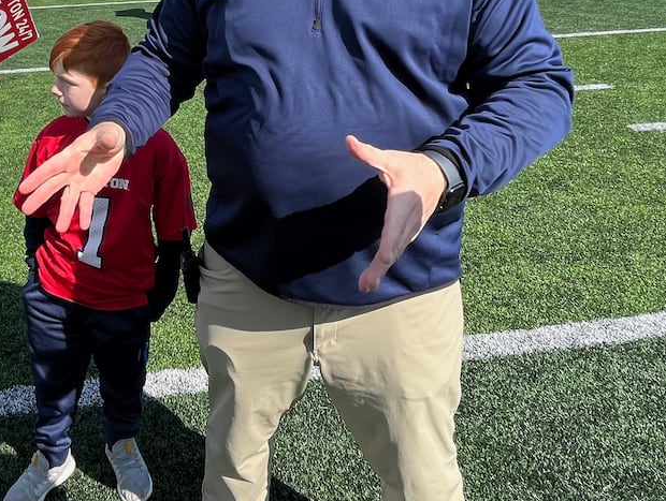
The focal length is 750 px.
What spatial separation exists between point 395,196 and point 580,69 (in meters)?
6.83

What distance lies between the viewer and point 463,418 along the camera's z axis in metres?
2.99

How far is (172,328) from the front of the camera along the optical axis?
11.5ft

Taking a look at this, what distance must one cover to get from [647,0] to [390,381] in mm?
11154

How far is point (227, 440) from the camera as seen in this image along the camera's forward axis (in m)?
2.15

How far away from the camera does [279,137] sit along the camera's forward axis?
5.76 feet

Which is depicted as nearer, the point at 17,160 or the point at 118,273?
the point at 118,273

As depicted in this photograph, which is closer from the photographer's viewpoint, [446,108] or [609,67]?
[446,108]

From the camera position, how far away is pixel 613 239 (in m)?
4.27

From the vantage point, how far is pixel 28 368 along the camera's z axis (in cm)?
313

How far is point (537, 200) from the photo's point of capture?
477 cm

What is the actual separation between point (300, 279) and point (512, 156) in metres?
0.60

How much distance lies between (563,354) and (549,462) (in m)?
0.64

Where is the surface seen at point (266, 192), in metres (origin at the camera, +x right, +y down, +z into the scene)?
(-0.16, -0.14, 1.82)

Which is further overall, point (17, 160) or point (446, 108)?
point (17, 160)

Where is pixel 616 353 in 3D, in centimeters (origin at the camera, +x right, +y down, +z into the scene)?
(115, 40, 336)

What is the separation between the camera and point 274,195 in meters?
1.81

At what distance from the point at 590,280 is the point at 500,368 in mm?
916

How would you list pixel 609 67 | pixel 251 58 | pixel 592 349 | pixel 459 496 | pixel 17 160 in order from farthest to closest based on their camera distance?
1. pixel 609 67
2. pixel 17 160
3. pixel 592 349
4. pixel 459 496
5. pixel 251 58

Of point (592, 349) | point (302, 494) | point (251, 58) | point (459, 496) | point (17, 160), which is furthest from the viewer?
point (17, 160)

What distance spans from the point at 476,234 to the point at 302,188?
268 cm

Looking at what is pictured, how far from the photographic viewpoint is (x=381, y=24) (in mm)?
1695

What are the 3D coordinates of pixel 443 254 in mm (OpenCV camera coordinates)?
(271, 2, 1951)
